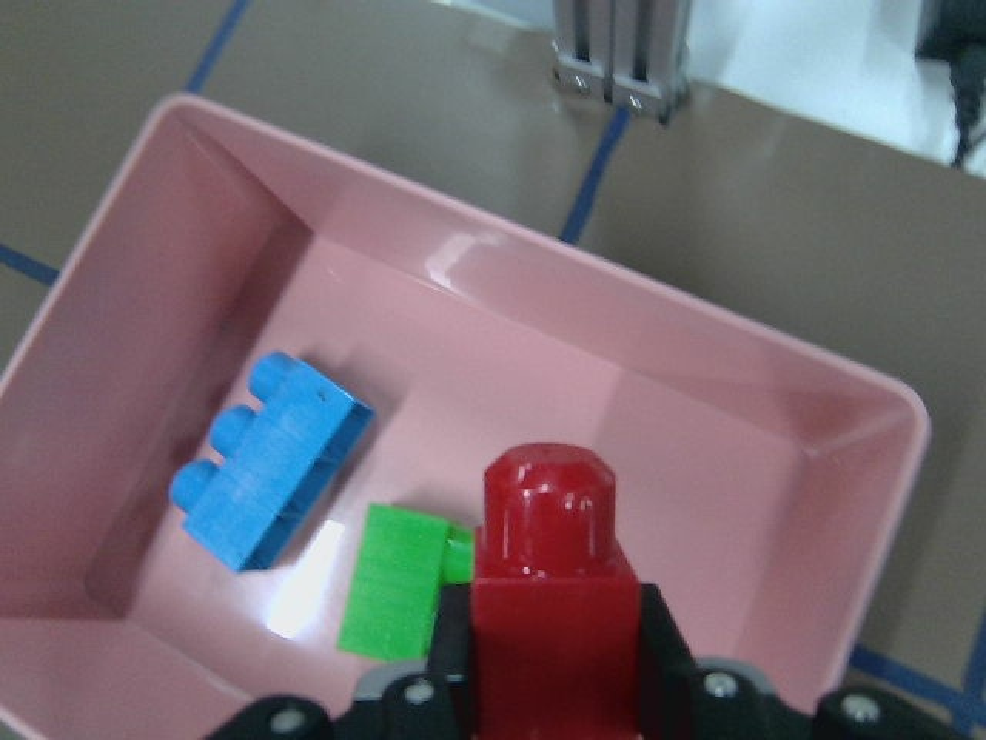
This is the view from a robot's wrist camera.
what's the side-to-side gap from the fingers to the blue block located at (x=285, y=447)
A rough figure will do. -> Left 0.11 m.
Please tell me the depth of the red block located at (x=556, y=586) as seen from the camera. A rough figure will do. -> ~0.14 m.
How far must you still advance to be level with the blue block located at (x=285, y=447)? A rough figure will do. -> ~0.18 m.
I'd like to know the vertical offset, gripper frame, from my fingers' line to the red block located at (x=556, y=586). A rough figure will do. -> Up 0.02 m.
